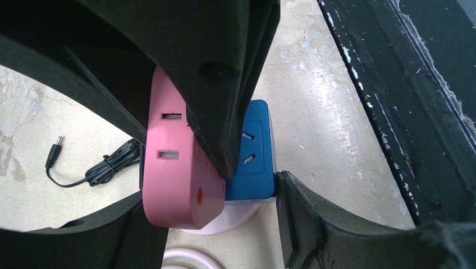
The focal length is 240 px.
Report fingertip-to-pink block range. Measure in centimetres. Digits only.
7.5
